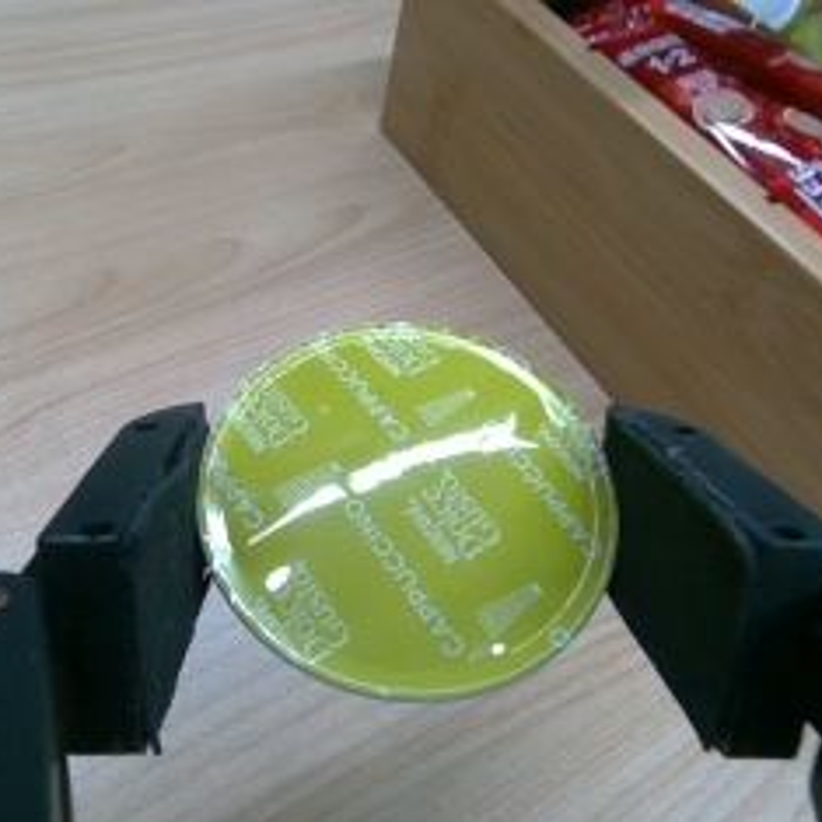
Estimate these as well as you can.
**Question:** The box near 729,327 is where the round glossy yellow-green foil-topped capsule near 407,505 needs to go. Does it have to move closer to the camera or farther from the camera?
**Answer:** farther

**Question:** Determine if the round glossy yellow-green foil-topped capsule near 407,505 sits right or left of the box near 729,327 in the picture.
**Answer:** left

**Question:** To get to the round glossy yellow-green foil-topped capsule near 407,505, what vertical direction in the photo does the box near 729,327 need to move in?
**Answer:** down

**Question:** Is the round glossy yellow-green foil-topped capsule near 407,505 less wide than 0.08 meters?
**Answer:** yes

